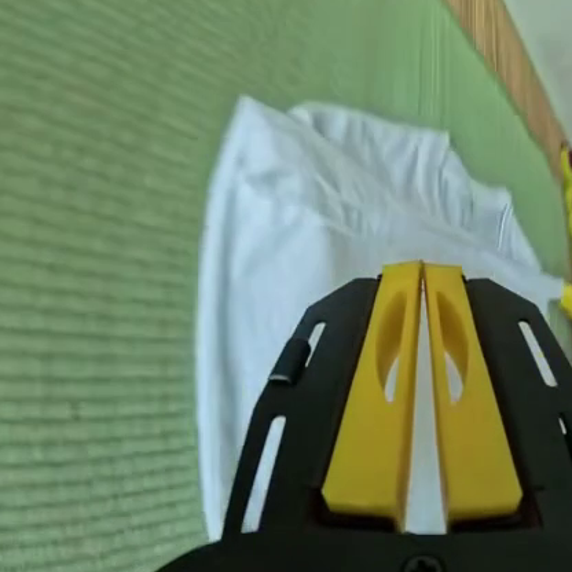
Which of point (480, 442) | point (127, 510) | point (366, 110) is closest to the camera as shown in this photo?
point (480, 442)

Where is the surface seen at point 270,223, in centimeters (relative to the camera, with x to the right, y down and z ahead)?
(-1.3, -4.6, 29.1)

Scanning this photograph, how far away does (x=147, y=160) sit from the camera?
10.29 inches

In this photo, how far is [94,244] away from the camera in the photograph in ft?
0.778

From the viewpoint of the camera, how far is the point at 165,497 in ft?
0.787

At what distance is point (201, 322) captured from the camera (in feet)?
0.880

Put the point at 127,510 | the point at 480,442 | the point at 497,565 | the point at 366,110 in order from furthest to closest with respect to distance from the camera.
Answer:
the point at 366,110 → the point at 127,510 → the point at 480,442 → the point at 497,565

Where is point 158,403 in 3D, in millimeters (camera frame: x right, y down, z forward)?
(-87, 74, 250)

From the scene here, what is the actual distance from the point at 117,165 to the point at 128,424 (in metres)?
0.161

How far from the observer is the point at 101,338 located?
0.769 ft

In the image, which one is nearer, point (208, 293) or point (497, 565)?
point (497, 565)

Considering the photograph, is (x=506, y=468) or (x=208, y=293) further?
(x=208, y=293)

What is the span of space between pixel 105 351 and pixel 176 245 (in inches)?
3.31

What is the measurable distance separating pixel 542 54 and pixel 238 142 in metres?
1.255

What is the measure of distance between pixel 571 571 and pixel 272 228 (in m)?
0.274

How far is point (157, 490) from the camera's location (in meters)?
0.238

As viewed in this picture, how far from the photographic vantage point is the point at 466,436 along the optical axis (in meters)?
0.066

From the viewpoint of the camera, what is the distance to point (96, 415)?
8.87 inches

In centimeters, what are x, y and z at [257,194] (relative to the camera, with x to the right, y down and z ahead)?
(-2.3, -6.7, 28.7)

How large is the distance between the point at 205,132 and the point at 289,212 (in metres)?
0.090

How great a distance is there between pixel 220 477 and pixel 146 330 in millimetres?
107

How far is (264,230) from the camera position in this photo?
0.289 meters

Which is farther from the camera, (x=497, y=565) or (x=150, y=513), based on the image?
(x=150, y=513)
